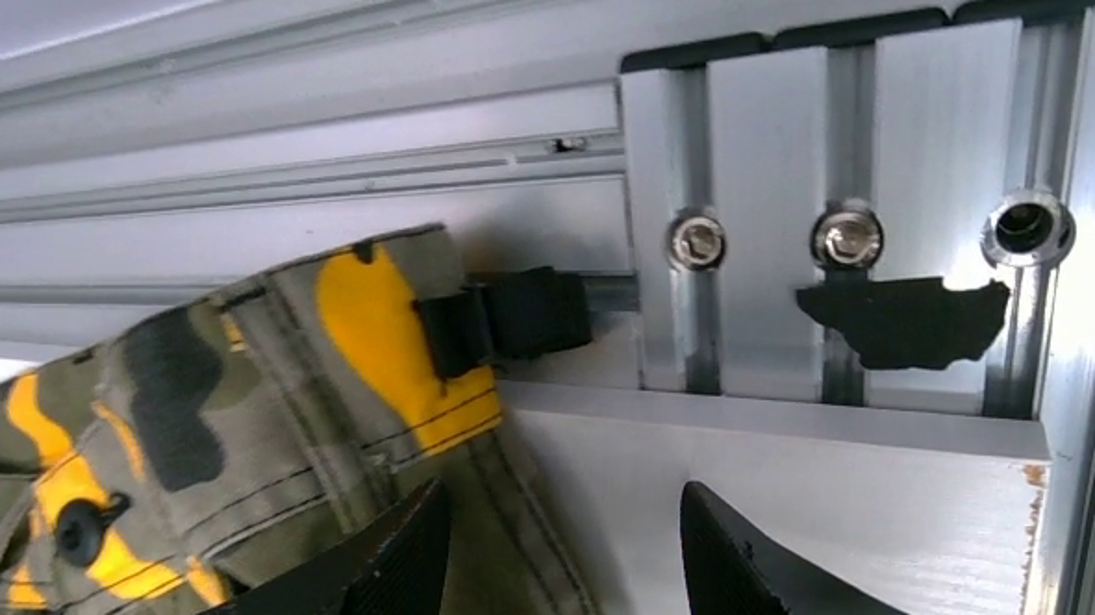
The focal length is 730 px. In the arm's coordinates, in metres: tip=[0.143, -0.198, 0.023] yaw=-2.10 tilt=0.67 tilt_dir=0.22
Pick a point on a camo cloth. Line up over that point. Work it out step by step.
Camo cloth: pixel (249, 425)
Spot straight below the gripper: (593, 470)
Gap right in the picture ≈ -0.047 m
Gap up in the picture ≈ 0.019 m
Picture right, in the arm's axes = (cos(yaw), sin(yaw)) = (cos(-2.10), sin(-2.10)) = (-0.505, -0.863)
Picture up, in the arm's axes = (-sin(yaw), cos(yaw)) = (0.863, -0.505)
Move = gap right * picture right + gap up * picture up = -0.047 * (-0.505, -0.863) + 0.019 * (0.863, -0.505) = (0.040, 0.031) m
Goal = tip + move = (0.143, -0.198) + (0.040, 0.031) = (0.183, -0.167) m
Distance to move = sqrt(0.040^2 + 0.031^2) = 0.051 m
Lined up to begin with (within 0.02 m)? 0.051 >= 0.02, so no
